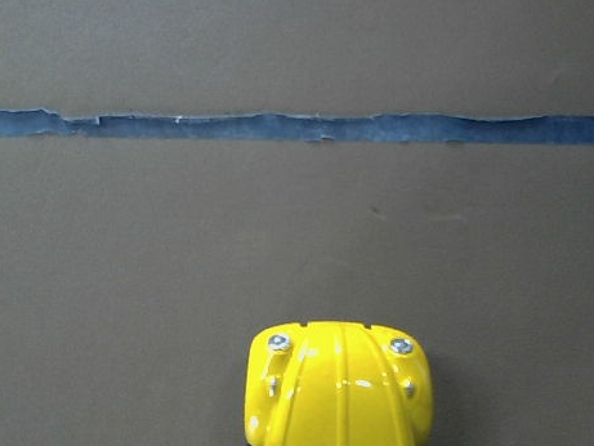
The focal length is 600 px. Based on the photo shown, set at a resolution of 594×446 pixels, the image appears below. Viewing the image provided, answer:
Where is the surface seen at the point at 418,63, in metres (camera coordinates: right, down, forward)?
(0.040, -0.053, 0.197)

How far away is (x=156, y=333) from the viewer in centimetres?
18.3

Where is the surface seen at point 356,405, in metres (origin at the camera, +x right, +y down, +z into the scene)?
(0.013, 0.041, 0.136)

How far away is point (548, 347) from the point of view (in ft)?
0.598

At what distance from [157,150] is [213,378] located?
73 millimetres

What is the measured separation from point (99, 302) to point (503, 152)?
135 mm

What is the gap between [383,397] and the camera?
0.137 metres

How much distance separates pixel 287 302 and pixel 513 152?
87mm

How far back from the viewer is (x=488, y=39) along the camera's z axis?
199mm

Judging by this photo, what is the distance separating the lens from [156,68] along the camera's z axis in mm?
197

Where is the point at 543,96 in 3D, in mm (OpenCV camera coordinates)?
(81, -42, 195)

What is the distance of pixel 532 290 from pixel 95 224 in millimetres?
137

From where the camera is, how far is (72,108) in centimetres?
19.5

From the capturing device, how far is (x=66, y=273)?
186 millimetres

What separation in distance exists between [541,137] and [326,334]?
102 millimetres

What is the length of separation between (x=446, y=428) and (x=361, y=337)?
0.054 metres

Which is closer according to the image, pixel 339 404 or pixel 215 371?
pixel 339 404

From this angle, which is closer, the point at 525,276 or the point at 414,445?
the point at 414,445

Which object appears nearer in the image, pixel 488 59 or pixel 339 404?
pixel 339 404

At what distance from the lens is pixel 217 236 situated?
188mm

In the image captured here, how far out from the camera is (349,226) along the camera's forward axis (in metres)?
0.188
